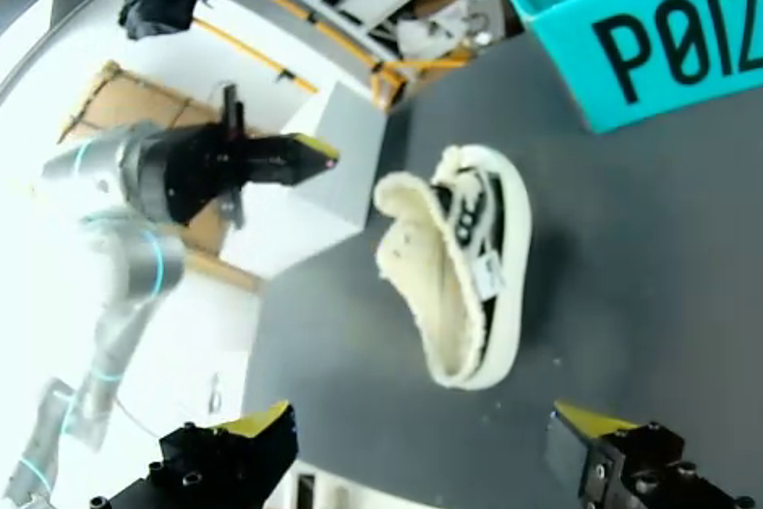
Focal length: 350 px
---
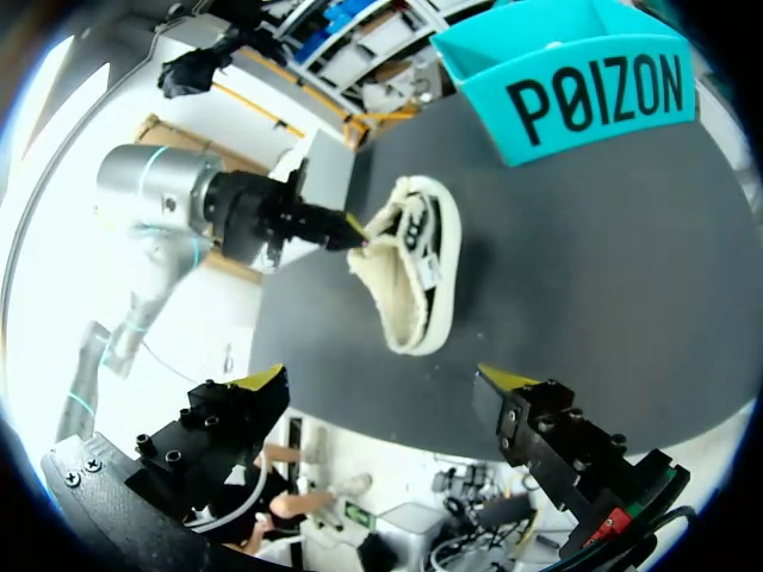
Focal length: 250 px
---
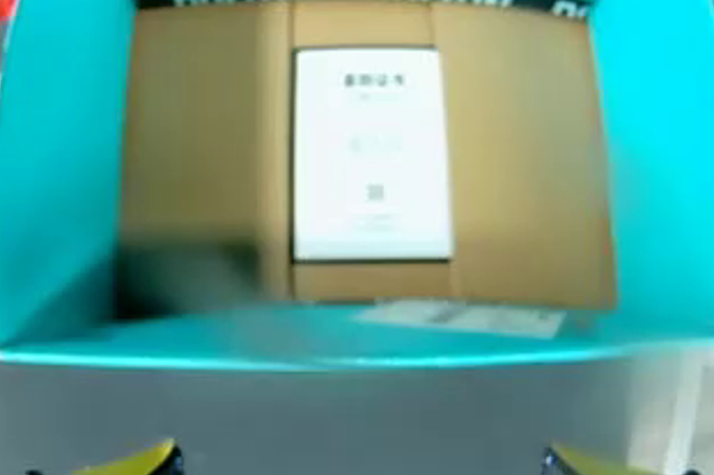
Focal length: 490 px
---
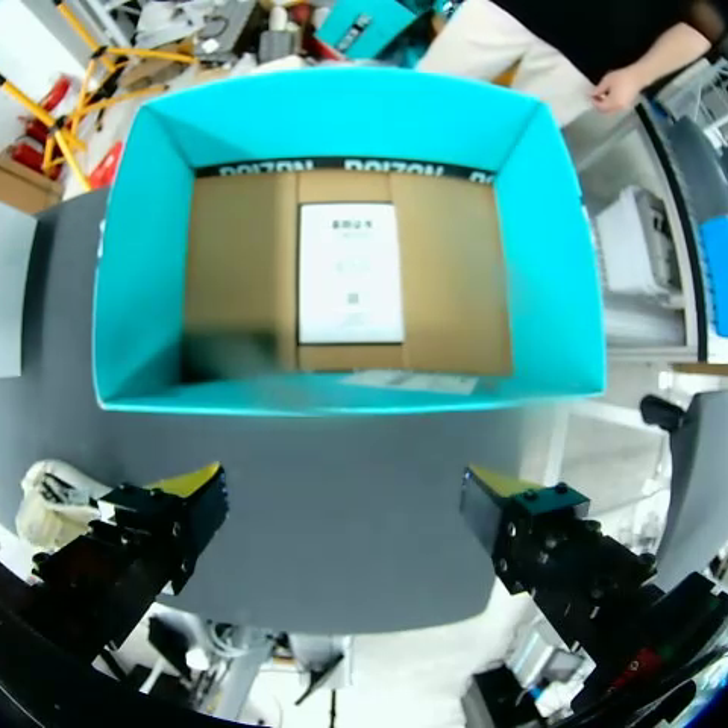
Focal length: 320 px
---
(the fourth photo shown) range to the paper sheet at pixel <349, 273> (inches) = 13.6
